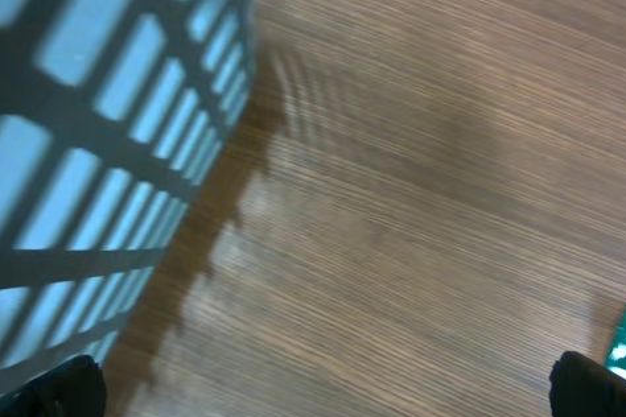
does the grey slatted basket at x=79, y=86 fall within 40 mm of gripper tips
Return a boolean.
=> false
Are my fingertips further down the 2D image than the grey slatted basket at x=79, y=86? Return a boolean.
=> true
